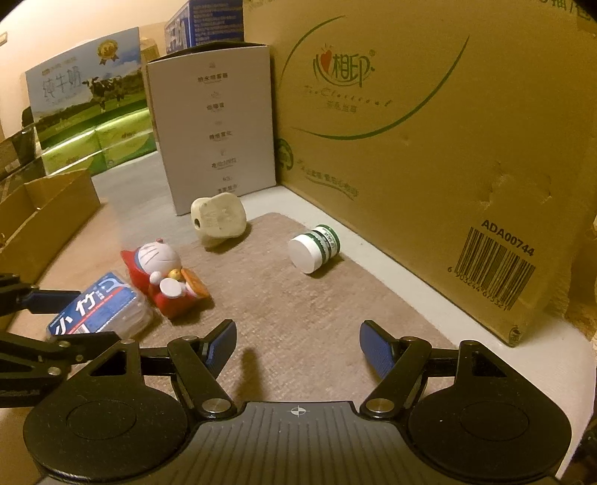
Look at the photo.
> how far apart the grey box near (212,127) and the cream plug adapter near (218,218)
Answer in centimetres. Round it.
The distance is about 11cm.
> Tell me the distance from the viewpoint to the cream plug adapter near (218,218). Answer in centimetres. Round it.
Close to 24cm.
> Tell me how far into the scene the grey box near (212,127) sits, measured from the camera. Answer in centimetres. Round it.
The camera is 26cm from the grey box near (212,127).
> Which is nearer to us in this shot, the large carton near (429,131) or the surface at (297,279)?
Pretty sure it's the large carton near (429,131).
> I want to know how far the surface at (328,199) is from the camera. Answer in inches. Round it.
11in from the camera.
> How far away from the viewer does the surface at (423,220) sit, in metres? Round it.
It's roughly 0.19m from the lens.
